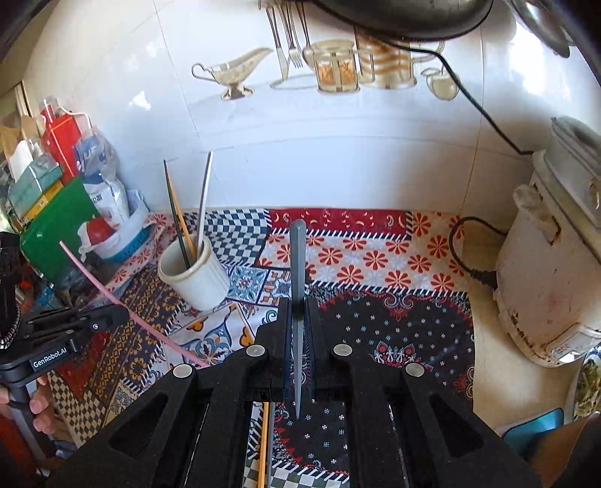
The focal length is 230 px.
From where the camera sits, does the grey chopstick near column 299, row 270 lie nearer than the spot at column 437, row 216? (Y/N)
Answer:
Y
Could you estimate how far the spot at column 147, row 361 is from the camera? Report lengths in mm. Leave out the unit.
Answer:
295
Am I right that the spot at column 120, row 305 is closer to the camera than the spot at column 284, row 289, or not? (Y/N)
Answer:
Y
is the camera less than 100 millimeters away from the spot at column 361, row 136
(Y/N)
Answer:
N
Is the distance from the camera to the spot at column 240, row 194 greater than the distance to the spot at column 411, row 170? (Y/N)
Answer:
Y
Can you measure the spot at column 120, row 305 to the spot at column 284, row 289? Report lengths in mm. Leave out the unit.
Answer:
236
